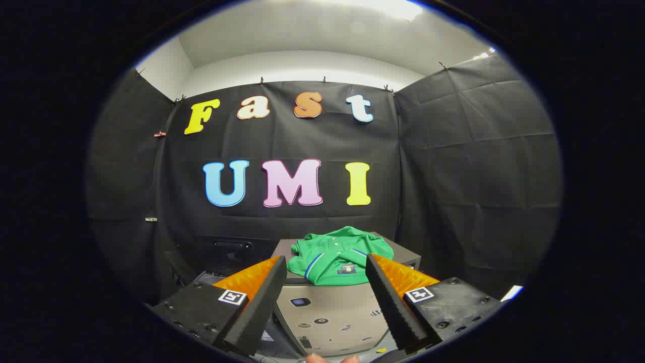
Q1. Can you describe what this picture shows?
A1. A wide-angle view past two gripper jaws shows a green garment lying on a box-like surface, with large colourful letters on black cloth behind it.

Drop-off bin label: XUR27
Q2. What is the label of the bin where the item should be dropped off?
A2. The drop-off bin label is XUR27.

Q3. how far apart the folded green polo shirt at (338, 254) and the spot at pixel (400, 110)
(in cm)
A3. Roughly 118.0cm

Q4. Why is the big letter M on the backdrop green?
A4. The letter M is not green; it is pinkish purple.

